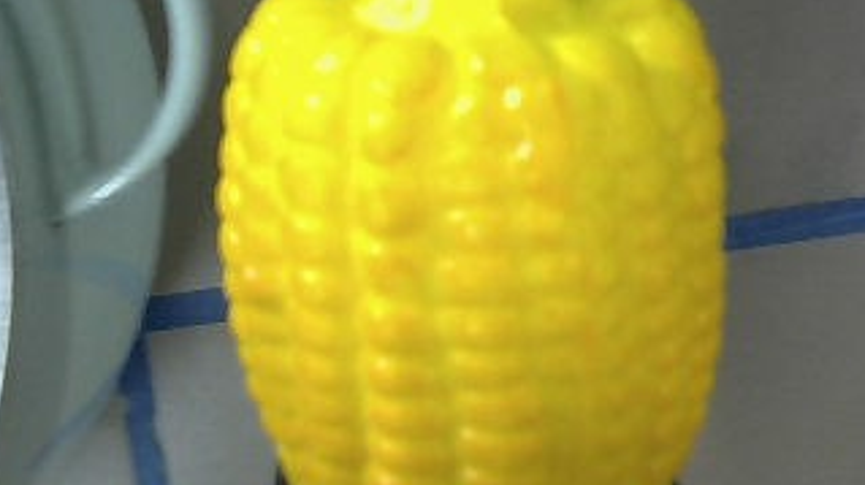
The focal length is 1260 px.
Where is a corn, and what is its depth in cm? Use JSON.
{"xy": [473, 174], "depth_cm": 10.5}
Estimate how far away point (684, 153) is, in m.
0.110
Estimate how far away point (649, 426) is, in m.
0.116
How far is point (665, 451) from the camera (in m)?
0.119
